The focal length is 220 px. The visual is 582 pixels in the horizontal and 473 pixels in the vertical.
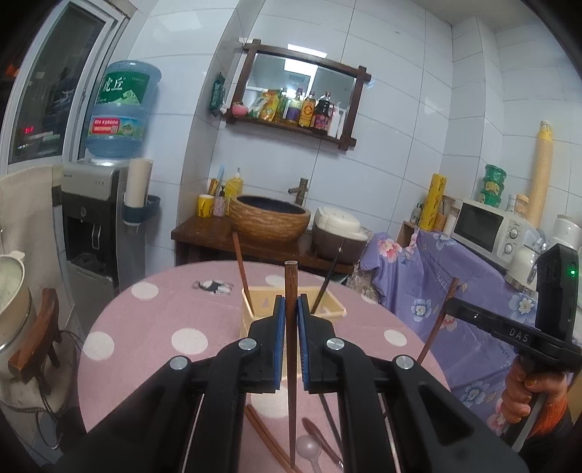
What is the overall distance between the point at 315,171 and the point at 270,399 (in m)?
1.181

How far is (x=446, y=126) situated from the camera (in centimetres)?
117.0

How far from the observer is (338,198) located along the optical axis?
1315 mm

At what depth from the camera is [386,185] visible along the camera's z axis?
1.308m

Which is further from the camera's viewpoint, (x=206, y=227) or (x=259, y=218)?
(x=206, y=227)

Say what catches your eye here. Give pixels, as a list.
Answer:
- brown wooden chopstick (290,364)
- water dispenser (95,226)
- pink spoon (309,446)
- cream plastic utensil basket (327,309)
- wooden chair (40,338)

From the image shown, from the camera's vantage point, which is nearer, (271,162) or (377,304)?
(377,304)

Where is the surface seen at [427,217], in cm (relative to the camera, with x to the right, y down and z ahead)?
(82.9, -16.3, 117.2)

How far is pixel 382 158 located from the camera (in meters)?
1.244

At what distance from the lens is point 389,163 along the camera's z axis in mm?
1258

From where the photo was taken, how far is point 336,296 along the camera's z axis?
0.659 metres

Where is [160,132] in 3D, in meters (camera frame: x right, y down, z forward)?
(-0.553, -0.470, 0.739)

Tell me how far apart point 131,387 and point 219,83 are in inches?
44.22

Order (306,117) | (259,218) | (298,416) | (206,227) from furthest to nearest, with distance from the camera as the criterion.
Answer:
(306,117) > (206,227) > (259,218) > (298,416)

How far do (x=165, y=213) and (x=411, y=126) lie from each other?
1.530 meters

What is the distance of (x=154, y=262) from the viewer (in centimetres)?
93.4

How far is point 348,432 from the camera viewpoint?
4.0 cm

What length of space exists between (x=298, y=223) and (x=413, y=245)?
73.5 cm
